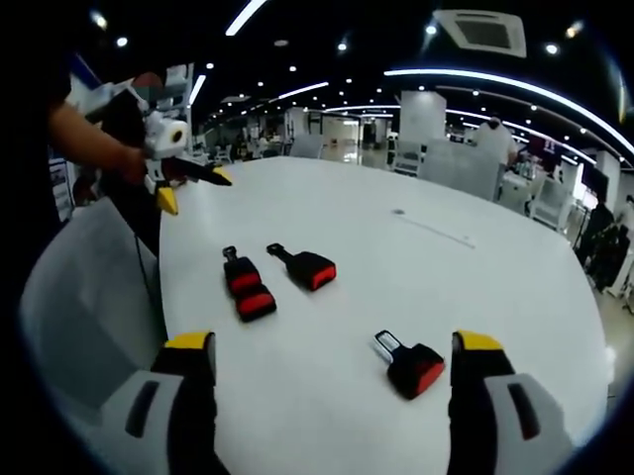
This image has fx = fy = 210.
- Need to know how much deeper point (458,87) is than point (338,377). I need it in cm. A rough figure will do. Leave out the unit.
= 294
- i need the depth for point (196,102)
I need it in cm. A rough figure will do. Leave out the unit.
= 422
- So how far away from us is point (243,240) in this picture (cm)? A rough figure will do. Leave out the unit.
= 43
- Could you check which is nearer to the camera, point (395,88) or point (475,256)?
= point (475,256)
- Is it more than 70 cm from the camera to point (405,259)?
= no
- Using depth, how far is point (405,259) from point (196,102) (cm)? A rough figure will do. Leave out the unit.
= 686
